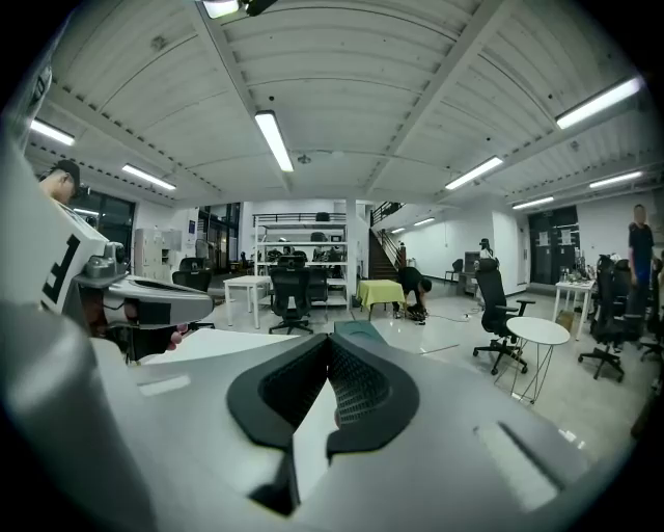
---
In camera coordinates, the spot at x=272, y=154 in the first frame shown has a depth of 206 cm.
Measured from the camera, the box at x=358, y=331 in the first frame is 54 cm away.
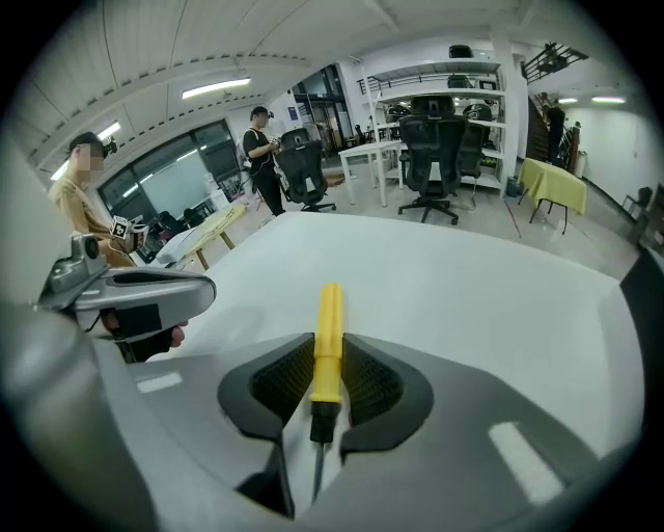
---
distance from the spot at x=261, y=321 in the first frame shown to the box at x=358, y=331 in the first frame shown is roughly 255 cm
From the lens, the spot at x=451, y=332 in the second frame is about 10 cm away.
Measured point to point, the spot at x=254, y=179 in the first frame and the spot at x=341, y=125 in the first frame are 231 cm apart.
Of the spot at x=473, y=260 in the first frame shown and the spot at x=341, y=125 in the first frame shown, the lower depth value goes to the spot at x=341, y=125 in the first frame shown.
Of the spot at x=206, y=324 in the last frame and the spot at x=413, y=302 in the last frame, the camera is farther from the spot at x=206, y=324 in the last frame.
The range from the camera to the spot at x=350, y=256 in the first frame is 364 cm.
